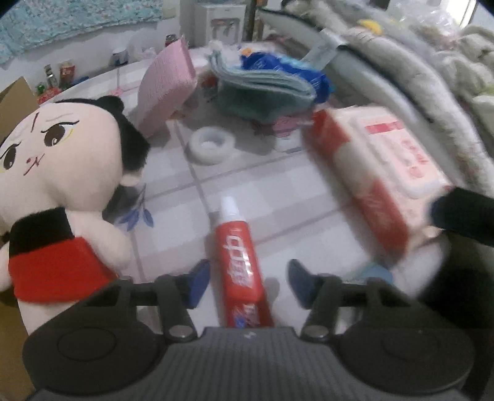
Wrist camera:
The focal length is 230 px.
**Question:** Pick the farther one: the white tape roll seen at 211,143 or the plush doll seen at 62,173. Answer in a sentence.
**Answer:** Between the white tape roll seen at 211,143 and the plush doll seen at 62,173, the more distant from the lens is the white tape roll.

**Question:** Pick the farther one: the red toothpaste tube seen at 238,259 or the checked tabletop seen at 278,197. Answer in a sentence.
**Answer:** Between the red toothpaste tube seen at 238,259 and the checked tabletop seen at 278,197, the more distant from the lens is the checked tabletop.

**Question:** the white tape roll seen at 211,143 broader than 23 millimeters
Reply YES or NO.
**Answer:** YES

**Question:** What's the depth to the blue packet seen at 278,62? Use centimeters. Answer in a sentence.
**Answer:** Measured from the camera, the blue packet seen at 278,62 is 26.3 centimeters away.

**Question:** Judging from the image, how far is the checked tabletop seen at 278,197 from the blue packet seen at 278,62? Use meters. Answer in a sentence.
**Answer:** Going straight from the checked tabletop seen at 278,197 to the blue packet seen at 278,62 covers 0.191 meters.

